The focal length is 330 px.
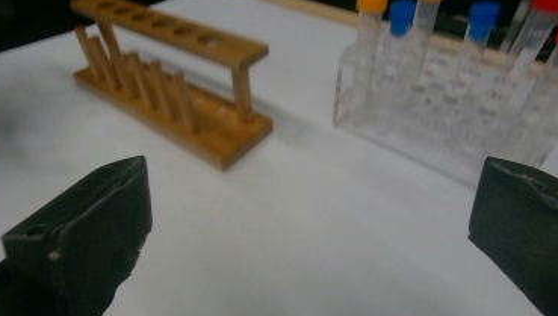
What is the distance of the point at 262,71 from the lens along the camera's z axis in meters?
0.39

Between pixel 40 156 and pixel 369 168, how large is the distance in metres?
0.29

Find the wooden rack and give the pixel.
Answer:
(171, 82)

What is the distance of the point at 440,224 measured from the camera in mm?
232

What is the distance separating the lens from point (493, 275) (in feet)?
0.67

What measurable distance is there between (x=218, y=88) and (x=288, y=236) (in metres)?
0.21

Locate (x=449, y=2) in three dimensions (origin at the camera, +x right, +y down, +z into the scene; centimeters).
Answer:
(102.9, -93.9, 195.0)

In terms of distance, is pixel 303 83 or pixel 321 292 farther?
pixel 303 83

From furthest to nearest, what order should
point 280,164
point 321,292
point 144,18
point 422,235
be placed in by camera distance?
point 144,18
point 280,164
point 422,235
point 321,292

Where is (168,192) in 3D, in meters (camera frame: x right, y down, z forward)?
(-0.087, 0.027, 0.259)

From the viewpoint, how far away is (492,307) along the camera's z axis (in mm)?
190

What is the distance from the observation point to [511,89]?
0.23m

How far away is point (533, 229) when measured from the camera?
0.07 meters

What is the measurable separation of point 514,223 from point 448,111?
178mm

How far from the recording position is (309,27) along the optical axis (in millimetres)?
479

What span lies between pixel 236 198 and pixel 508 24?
2184 mm

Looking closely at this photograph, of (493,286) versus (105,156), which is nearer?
(493,286)

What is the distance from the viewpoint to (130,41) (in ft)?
1.53
